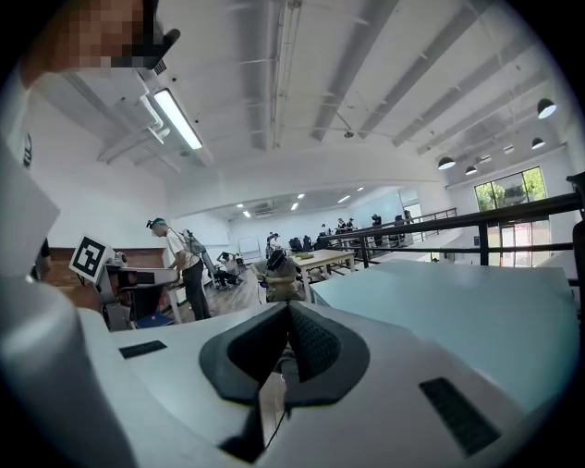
- camera proximity the surface at column 343, row 132 vs the surface at column 194, row 309: The surface at column 194, row 309
- lens-to-surface at column 392, row 281 distance: 0.68 meters
- nearest to cam (the surface at column 235, row 190|the surface at column 347, row 144): The surface at column 235, row 190
- direct distance the surface at column 309, row 153–the surface at column 392, row 281: 3.57 meters
- the surface at column 259, row 254 range from camera: 5.09 meters
